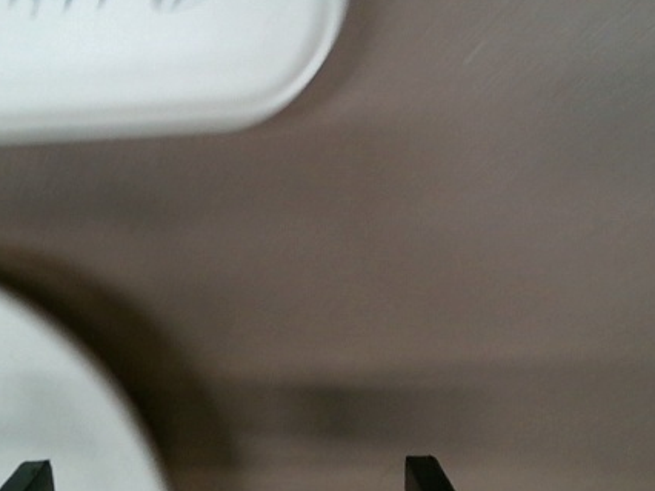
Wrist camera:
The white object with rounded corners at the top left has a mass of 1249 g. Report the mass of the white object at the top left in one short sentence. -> The white object at the top left has a mass of 1249 g.
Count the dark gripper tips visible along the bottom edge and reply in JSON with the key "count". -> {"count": 2}
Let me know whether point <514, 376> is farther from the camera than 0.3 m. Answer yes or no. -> no
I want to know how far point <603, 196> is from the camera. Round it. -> From the viewpoint of this photo, point <603, 196> is 0.17 m away.
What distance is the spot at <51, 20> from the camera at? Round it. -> The camera is separated from the spot at <51, 20> by 0.17 m.
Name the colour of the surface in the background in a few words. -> greyish brown
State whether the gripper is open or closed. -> open
